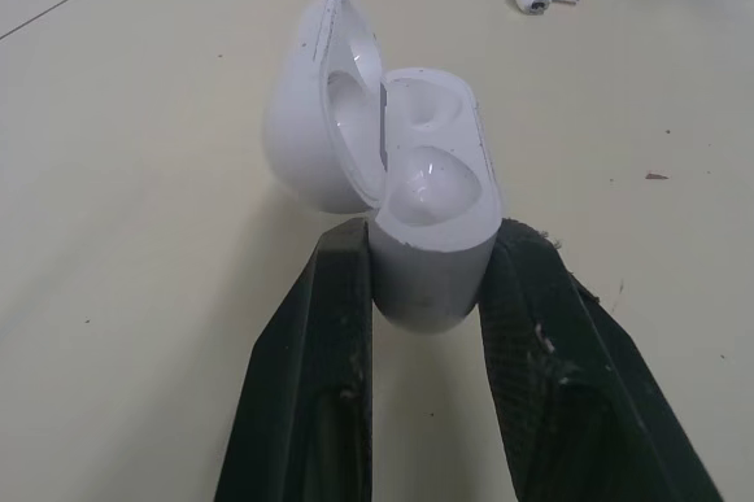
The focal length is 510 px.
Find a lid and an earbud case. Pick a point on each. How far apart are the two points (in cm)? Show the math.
Lid: pixel (322, 125), depth ≈ 7.1 cm
Earbud case: pixel (362, 139), depth ≈ 8.6 cm
Offset in the image plane ≈ 0.5 cm
Depth offset = 8.6 - 7.1 = 1.5 cm
Total distance = √(offset in the image plane² + depth offset²) = √(0.5² + 1.5²) = 1.6 cm
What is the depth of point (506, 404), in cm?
7.3
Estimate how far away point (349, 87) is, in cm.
9.2
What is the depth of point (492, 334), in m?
0.079
